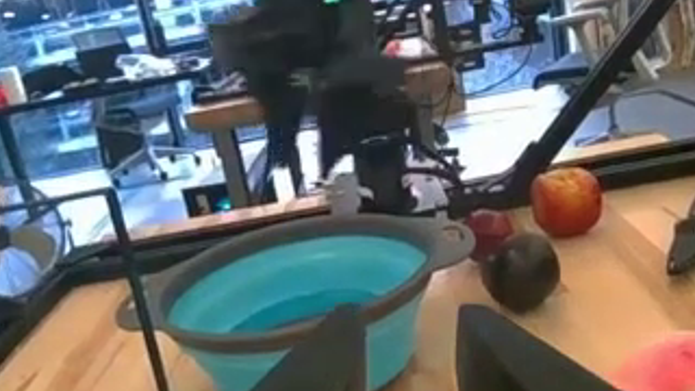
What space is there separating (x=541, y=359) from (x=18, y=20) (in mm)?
4551

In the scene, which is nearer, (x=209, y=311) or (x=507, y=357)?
(x=507, y=357)

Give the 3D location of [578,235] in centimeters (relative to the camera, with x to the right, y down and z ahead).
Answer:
(21.3, 3.7, 64.3)

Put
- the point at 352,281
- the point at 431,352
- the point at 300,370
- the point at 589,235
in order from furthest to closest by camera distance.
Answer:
the point at 589,235
the point at 352,281
the point at 431,352
the point at 300,370

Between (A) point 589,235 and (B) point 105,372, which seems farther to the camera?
(A) point 589,235

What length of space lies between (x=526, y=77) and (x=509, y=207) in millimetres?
2905

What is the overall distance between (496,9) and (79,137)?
248.2 cm

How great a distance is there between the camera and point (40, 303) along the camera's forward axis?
0.71 metres

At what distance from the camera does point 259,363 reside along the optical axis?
0.41 m

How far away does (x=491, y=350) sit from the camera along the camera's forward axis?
86mm

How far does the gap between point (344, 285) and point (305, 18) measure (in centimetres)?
20.4

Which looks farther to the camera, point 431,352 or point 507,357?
point 431,352

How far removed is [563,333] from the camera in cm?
48.5

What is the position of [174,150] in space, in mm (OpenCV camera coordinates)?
(-976, -251, 4012)

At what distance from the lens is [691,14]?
0.71m

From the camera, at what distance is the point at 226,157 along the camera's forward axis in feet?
6.81

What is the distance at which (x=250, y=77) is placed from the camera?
0.54m

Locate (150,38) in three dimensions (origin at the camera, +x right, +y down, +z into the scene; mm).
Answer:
(-1147, -919, 4152)

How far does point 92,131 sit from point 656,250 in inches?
151.34

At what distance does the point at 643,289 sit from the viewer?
521 millimetres

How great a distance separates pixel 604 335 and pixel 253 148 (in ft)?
5.75

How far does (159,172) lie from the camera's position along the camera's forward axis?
4021 millimetres

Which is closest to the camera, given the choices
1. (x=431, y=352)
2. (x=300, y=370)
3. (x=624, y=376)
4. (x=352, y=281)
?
(x=300, y=370)
